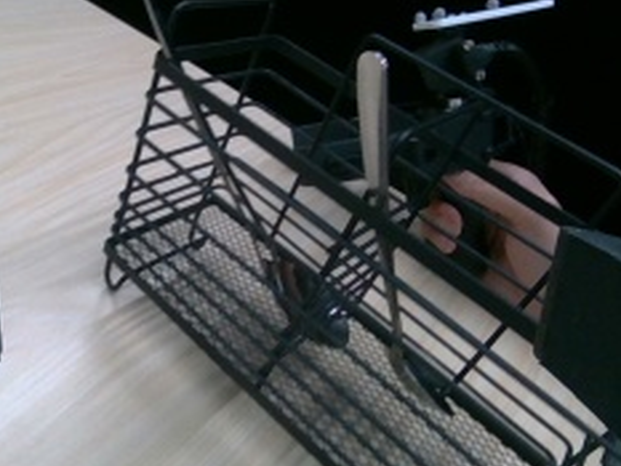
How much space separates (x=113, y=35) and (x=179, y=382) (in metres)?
0.380

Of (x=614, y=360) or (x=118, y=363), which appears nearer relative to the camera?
(x=614, y=360)

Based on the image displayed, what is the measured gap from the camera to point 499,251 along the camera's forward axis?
0.382 metres

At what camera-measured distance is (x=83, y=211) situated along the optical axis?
318 mm

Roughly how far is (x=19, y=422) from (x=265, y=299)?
0.136 meters

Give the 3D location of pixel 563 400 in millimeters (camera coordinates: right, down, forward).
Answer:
(136, 91, 346)

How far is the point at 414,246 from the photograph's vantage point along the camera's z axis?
6.78 inches

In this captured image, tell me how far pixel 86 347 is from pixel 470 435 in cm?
18.3

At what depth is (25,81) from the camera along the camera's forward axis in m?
0.399

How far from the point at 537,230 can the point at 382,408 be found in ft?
0.496

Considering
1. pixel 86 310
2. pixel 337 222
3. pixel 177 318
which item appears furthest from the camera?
pixel 337 222

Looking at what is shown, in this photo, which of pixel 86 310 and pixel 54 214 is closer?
pixel 86 310

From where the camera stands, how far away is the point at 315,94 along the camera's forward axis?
1.298 m

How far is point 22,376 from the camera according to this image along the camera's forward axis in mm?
228

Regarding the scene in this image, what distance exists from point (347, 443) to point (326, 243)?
0.145 metres

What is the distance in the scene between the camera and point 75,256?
0.289 metres

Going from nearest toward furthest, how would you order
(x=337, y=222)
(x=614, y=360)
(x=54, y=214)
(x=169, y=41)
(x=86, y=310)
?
(x=614, y=360) → (x=169, y=41) → (x=86, y=310) → (x=54, y=214) → (x=337, y=222)

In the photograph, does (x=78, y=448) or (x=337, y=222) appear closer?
(x=78, y=448)

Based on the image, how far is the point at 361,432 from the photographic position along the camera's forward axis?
270 millimetres

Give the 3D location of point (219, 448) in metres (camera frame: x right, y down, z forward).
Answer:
(-0.038, 0.090, 0.241)

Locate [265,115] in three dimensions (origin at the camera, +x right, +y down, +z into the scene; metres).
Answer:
(-0.039, -0.099, 0.486)

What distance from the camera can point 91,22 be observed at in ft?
1.699

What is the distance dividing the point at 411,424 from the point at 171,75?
0.193 meters
